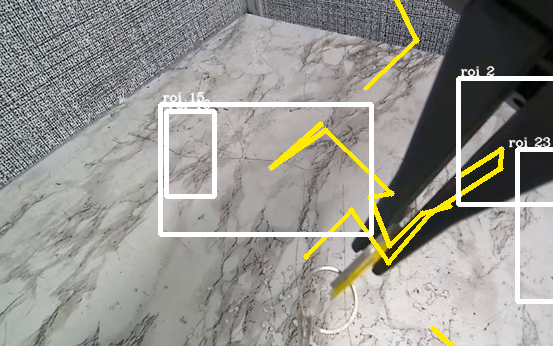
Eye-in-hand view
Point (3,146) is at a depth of 51.3 centimeters.
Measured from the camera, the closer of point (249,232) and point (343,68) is point (249,232).
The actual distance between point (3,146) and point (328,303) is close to 50.5 centimeters.
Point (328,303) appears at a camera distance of 31.8 centimeters.
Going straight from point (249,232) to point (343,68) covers 33.8 centimeters.
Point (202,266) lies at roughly 36.4 centimeters from the camera.
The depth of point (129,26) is 61.7 centimeters.
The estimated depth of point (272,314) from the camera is 31.8 centimeters.
